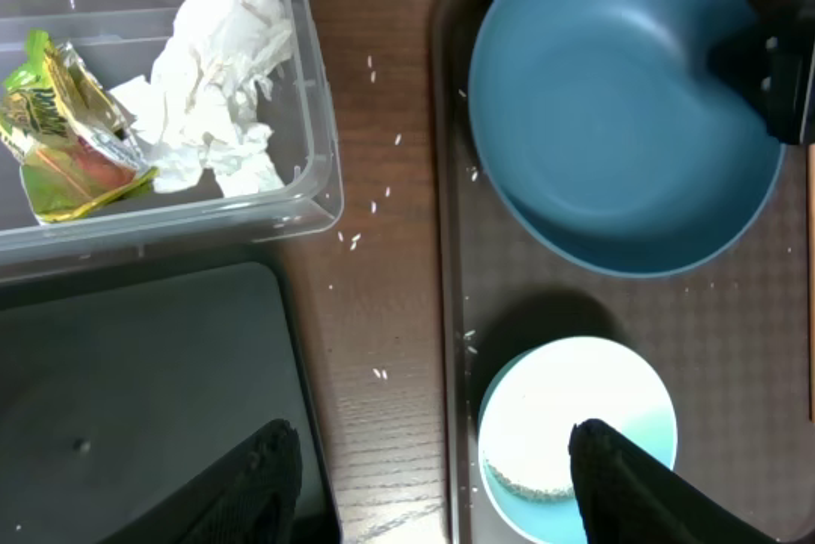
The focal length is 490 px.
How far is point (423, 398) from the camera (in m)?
0.31
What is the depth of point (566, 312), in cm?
32.5
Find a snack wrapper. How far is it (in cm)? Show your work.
Location: (58, 121)
Opposite edges: (11, 151), (107, 95)
Span in the image = √((107 − 11)² + (151 − 95)²) = 111 px
Actual span ≈ 5.5 cm
Depth = focal length × actual span ÷ span in the image = 490 × 5.5 ÷ 111 = 24.3 cm
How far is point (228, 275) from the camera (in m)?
0.29
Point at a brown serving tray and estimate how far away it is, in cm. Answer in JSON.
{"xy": [711, 322], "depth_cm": 34.3}
